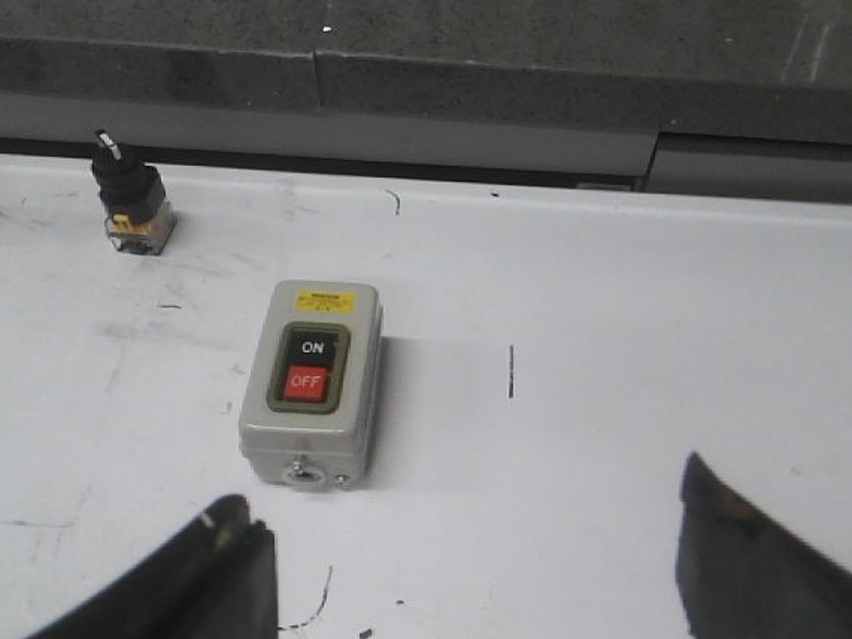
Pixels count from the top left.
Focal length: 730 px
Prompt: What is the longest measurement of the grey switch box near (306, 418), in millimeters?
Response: 105 millimetres

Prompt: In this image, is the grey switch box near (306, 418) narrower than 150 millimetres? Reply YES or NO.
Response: YES

